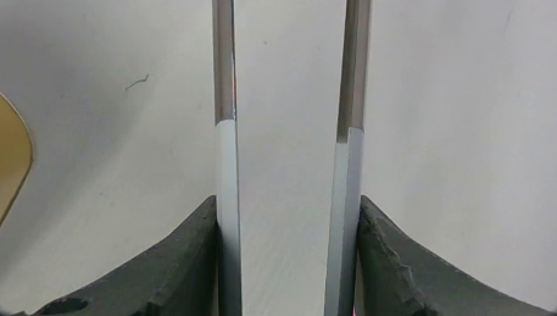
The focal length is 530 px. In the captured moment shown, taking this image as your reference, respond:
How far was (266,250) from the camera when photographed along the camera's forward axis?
1.026ft

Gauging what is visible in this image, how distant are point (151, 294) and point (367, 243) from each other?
4.8 cm

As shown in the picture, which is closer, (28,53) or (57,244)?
(57,244)

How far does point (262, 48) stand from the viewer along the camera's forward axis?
33.6cm

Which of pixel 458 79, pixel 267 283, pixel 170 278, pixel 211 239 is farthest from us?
pixel 458 79

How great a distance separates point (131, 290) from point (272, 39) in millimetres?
273

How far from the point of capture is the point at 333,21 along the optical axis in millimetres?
339

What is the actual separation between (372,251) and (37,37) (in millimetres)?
308

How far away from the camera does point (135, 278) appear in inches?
3.47

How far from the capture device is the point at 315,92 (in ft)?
1.084

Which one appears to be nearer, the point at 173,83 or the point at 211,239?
the point at 211,239

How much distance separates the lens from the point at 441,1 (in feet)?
1.120

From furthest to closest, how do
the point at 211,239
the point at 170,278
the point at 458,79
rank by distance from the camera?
the point at 458,79 > the point at 211,239 > the point at 170,278

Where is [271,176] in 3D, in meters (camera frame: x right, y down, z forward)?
(-0.004, 0.011, 0.321)

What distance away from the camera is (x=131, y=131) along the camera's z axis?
12.88 inches

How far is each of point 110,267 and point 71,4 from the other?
0.562 feet

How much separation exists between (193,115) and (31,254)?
0.125 metres

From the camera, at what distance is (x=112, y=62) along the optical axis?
336 millimetres

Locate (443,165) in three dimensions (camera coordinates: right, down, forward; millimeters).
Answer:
(101, 4, 321)

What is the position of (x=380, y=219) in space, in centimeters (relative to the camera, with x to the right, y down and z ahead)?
(2.3, 1.4, 12.0)

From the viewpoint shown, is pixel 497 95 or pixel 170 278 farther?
pixel 497 95

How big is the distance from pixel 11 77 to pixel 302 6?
190mm

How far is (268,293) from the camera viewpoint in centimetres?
30.8
